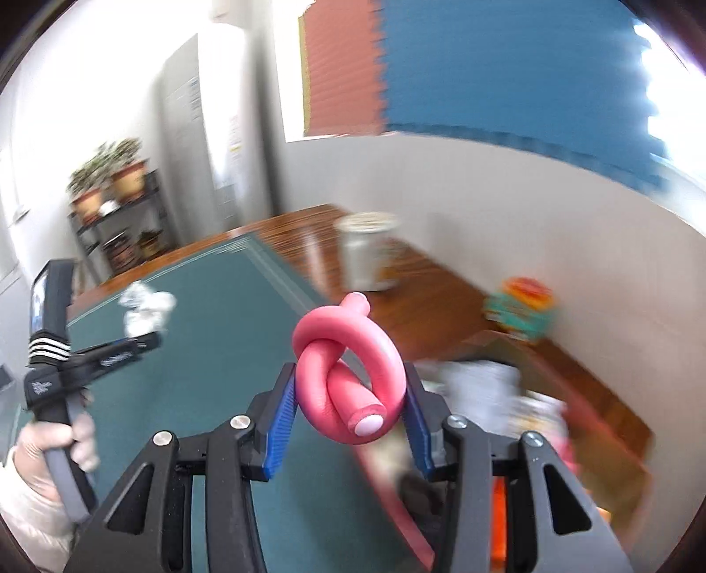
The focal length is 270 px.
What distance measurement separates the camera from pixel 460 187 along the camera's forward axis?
364 mm

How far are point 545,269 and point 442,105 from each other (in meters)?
0.317

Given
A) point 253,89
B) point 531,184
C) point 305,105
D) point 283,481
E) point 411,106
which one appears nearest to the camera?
point 283,481

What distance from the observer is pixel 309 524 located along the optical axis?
158 mm

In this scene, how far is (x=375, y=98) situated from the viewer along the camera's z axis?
19.23 inches

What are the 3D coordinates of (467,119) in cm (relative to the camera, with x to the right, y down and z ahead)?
(18.9, -28.6, 32.7)

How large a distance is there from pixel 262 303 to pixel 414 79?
49.7 cm

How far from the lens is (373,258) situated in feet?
1.231

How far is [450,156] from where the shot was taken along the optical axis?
0.355 metres

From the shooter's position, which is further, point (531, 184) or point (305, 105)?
point (305, 105)

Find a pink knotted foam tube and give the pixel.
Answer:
(349, 353)

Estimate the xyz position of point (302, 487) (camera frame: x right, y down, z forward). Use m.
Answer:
(-0.038, 0.155, 0.186)

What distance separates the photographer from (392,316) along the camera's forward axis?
361mm

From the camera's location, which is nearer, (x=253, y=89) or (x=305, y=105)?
(x=305, y=105)

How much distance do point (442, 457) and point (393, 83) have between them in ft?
2.016

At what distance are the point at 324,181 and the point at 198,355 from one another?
70.9 cm

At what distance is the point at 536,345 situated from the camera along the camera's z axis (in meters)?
0.284

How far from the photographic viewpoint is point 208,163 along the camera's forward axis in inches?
41.17
